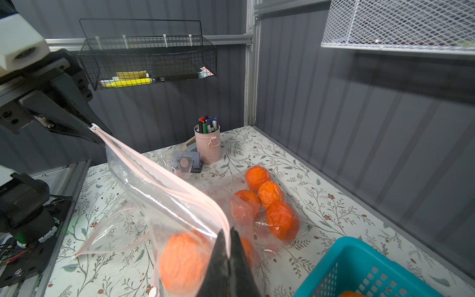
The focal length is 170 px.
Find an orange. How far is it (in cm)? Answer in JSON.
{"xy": [282, 219], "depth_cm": 36.3}
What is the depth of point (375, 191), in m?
0.459
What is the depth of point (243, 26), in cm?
69.7
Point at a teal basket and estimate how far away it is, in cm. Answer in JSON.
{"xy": [353, 268], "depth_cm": 27.5}
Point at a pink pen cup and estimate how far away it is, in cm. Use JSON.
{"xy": [208, 141], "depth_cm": 58.1}
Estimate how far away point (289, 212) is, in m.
0.367
